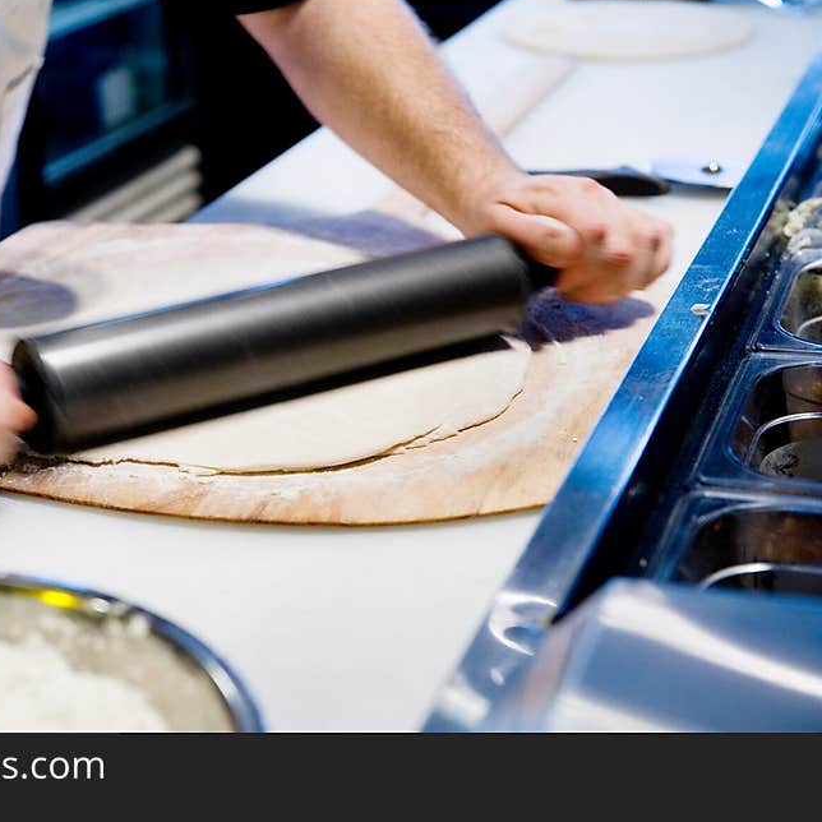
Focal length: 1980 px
Operator: Looking at this photo, is the point at <772, 37> farther from the camera than the flattened dough at <342, 420>? Return a boolean.
Robot: true
Operator: What's the depth of the knife handle at <620, 180> in this frame? Roughly is fine. Write numbers in words.
Robot: one hundred seventy centimetres
Operator: How far is the round dough shape in background from me, looking through this camera? Roughly is fine. Write numbers in words.
Robot: two hundred twenty-five centimetres
Operator: How do the point at <484, 346> and the point at <406, 32> compare, which is closer to the camera?
Robot: the point at <484, 346>
Operator: Between the black rolling pin at <264, 340> and the point at <752, 691>, what's closest to the camera?
Robot: the point at <752, 691>
Operator: From the flattened dough at <342, 420>, how far is the knife handle at <620, 180>? Roughly is fine. Write numbers in words.
Robot: fifty-two centimetres
